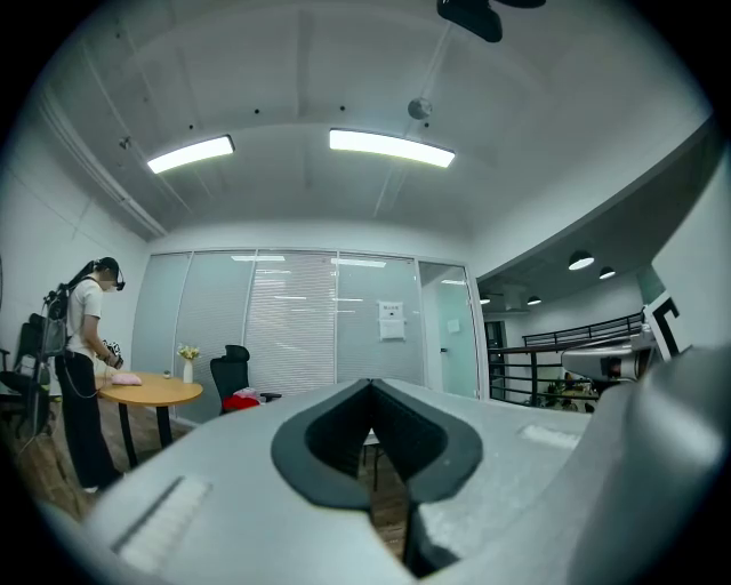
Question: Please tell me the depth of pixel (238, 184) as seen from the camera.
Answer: Depth: 2.11 m.

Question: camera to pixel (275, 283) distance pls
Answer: About 1.94 m.

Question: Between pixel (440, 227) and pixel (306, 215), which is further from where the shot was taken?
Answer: Pixel (440, 227) is the more distant one.

